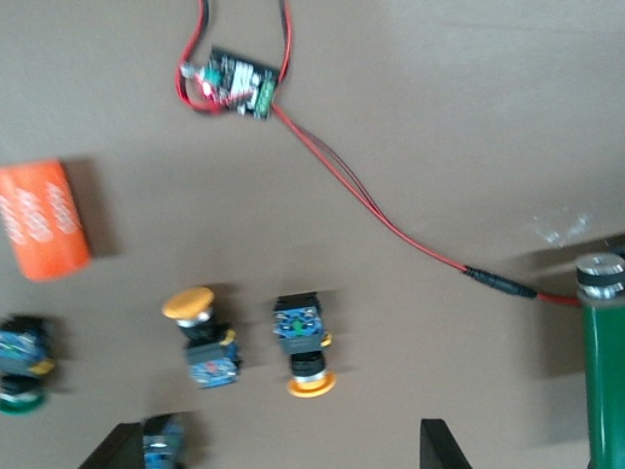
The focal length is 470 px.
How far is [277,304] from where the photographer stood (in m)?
0.368

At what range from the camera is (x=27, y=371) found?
1.249 feet

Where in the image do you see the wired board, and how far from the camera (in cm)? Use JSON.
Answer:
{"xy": [236, 79], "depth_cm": 32.0}

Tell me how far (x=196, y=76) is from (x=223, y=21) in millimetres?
41

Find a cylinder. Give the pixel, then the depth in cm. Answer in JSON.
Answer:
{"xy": [40, 219], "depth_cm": 32.8}

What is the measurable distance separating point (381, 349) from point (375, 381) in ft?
0.103

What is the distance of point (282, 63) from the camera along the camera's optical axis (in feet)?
1.068

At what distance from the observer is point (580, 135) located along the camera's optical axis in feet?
1.088

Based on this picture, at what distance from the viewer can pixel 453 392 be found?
39.9 centimetres

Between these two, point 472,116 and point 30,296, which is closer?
point 472,116

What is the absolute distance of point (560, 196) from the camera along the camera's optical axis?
1.130 feet

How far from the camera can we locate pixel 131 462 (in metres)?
0.137

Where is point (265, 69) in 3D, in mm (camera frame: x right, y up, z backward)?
(-32, 111, -321)

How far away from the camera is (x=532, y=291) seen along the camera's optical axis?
1.195ft

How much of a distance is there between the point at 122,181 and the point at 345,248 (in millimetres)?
177

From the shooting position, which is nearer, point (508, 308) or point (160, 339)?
point (508, 308)

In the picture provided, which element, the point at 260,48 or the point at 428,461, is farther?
the point at 260,48

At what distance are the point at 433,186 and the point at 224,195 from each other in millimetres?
156

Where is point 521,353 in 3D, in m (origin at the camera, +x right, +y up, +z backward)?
(0.174, -0.099, -0.384)
